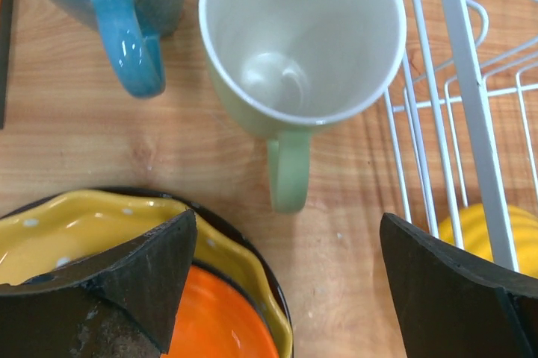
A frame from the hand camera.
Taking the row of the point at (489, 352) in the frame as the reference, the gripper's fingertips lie above it.
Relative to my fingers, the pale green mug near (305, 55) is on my right.
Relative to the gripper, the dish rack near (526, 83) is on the right.
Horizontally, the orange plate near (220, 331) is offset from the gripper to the left.
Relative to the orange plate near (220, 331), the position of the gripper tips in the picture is higher.
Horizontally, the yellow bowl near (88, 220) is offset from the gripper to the left.
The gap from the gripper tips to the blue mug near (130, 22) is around 10.3 cm.
